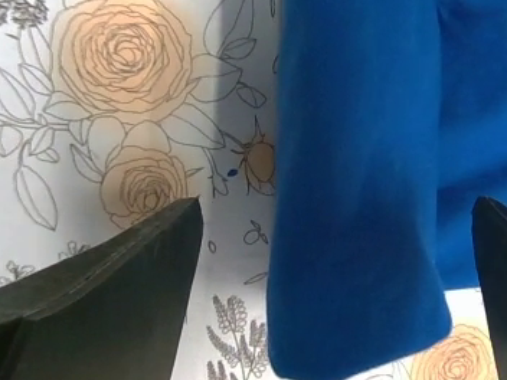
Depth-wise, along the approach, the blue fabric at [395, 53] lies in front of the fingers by 23 mm.
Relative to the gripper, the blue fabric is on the right.
